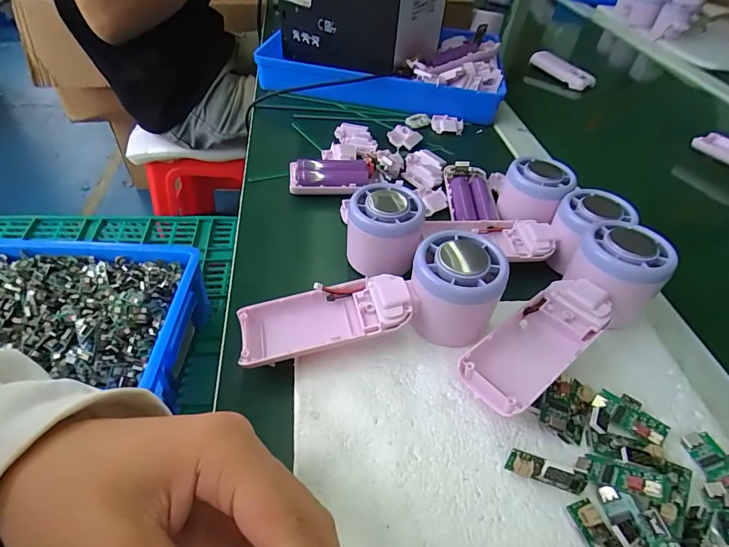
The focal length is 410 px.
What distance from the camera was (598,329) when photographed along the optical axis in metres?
0.25

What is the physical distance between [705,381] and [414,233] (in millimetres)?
214

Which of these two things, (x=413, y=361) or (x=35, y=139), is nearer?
(x=413, y=361)

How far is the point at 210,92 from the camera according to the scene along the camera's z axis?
2.696 feet

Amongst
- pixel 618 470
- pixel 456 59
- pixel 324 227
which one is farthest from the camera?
pixel 456 59

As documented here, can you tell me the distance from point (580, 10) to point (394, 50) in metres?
0.72

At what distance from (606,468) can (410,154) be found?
32.9 cm

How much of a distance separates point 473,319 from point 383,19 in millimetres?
425

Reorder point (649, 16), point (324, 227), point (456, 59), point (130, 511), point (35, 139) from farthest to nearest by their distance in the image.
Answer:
1. point (35, 139)
2. point (649, 16)
3. point (456, 59)
4. point (324, 227)
5. point (130, 511)

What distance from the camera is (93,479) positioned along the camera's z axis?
0.463ft

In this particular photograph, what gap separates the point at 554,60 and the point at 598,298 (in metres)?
0.54

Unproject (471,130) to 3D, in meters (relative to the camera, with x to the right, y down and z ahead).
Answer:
(0.131, -0.175, 0.507)

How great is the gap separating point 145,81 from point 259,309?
2.349 ft

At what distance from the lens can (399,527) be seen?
19.7 cm

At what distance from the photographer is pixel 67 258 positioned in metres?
0.61

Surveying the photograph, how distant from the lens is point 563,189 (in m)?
0.34

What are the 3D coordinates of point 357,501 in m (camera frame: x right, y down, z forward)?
(-0.003, 0.112, 0.203)

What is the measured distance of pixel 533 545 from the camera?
0.20 metres

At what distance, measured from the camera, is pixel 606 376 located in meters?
0.26

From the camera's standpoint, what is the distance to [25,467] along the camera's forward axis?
0.15m

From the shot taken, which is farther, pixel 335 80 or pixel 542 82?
pixel 542 82

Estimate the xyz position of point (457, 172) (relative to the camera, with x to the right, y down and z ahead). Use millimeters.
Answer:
(91, -100, 408)

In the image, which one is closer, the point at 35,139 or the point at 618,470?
the point at 618,470
